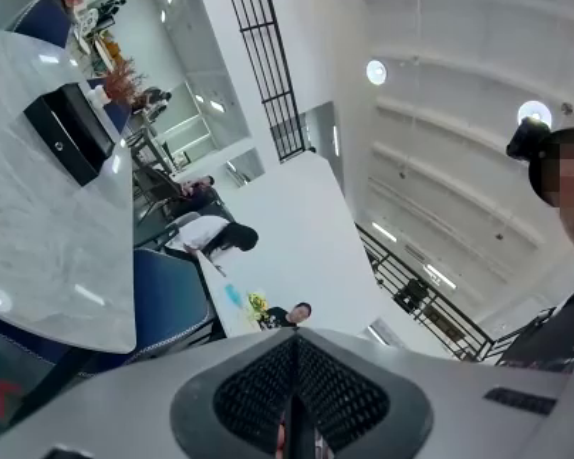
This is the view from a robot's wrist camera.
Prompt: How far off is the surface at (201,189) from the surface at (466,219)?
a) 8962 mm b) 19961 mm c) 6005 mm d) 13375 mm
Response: c

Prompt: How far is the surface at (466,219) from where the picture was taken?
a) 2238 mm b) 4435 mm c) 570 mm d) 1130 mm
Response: b

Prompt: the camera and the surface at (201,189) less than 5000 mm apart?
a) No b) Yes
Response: b

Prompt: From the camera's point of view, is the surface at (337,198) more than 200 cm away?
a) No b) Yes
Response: b

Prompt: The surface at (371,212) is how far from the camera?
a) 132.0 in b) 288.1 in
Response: b

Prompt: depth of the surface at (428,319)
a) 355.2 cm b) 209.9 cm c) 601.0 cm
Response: a

